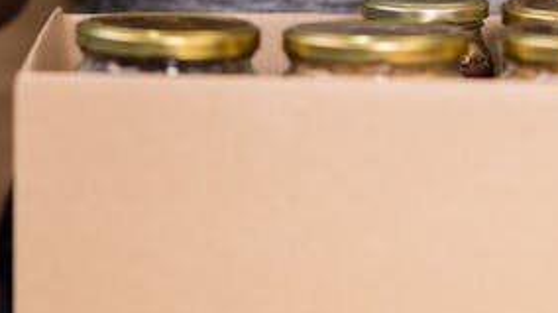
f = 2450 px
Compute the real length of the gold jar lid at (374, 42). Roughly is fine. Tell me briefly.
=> around 74 millimetres
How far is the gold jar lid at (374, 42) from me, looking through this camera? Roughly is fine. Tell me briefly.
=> Approximately 972 millimetres.
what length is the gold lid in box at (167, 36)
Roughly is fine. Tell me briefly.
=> Around 73 millimetres long.
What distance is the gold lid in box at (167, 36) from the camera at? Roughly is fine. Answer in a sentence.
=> I'd say 981 millimetres.
